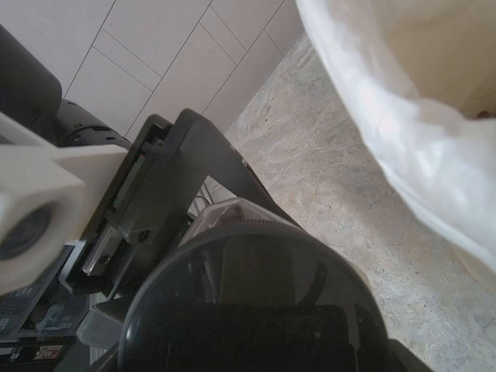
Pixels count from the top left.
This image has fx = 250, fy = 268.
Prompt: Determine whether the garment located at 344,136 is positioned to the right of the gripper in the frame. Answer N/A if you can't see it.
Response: N/A

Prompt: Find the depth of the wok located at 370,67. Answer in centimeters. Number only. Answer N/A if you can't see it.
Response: N/A

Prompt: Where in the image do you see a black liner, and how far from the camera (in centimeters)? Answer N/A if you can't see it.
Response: N/A

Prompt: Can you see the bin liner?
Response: yes

